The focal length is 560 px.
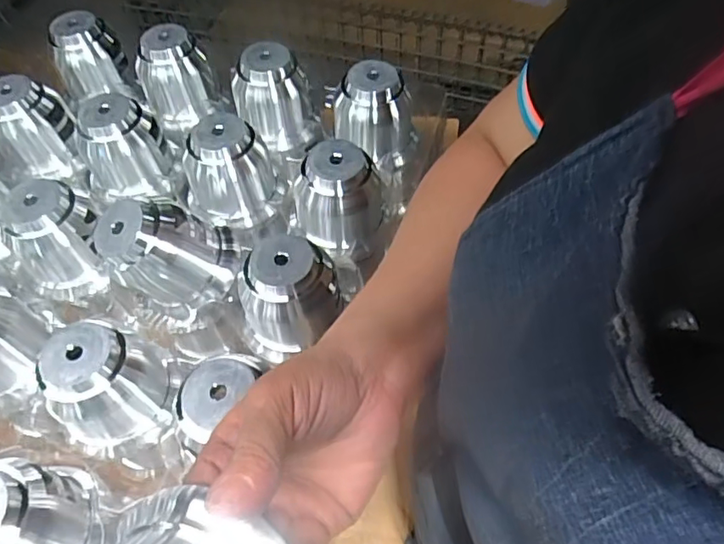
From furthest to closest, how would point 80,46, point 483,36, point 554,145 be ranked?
point 483,36 > point 80,46 > point 554,145

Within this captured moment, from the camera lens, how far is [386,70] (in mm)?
527

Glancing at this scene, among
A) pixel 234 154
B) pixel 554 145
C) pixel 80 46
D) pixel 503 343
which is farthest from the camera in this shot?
pixel 80 46

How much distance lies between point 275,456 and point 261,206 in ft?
1.122

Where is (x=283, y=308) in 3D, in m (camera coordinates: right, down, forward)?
(-0.056, 0.026, 0.401)

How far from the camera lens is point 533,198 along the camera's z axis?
223mm

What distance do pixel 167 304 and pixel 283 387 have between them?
0.261 meters

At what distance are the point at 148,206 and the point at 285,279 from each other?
0.121 m

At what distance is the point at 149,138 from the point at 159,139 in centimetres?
2.0

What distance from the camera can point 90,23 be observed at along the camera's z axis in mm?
611

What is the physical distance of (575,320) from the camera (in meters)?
0.197

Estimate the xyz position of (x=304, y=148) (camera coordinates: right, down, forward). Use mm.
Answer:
(-62, -132, 601)

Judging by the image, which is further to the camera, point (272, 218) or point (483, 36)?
point (483, 36)

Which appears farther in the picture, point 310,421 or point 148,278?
point 148,278

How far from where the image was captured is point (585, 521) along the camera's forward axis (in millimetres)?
173

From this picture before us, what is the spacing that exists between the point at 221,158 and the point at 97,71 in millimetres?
259

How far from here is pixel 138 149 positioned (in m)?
0.528

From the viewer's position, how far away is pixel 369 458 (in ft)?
0.818

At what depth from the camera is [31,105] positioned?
549 mm

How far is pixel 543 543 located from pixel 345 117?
441 mm

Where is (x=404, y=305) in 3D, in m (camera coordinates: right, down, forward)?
(0.021, 0.017, 0.285)

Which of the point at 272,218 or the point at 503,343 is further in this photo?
the point at 272,218

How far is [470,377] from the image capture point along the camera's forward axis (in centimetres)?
23.1
